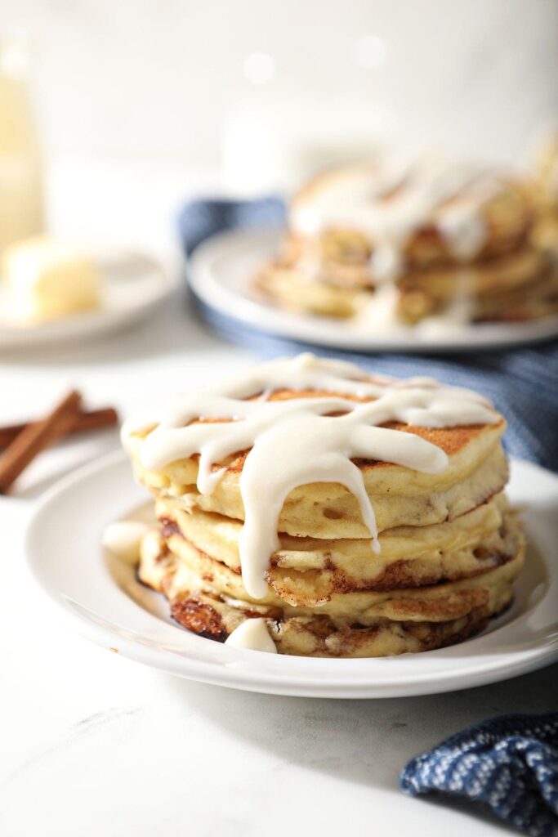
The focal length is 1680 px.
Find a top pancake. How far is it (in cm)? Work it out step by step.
Pixel: (337, 499)
Edges: (152, 489), (503, 476)
Span in the image = sqrt((503 - 152)**2 + (489 - 476)**2) = 351 px
Actual span ~ 10.3 cm
Distance from the camera = focal length * actual span / span in the image = 1680 * 10.3 / 351 = 49.3 cm
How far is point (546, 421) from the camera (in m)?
0.654
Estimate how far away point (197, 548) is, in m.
0.507
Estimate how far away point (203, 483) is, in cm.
49.0
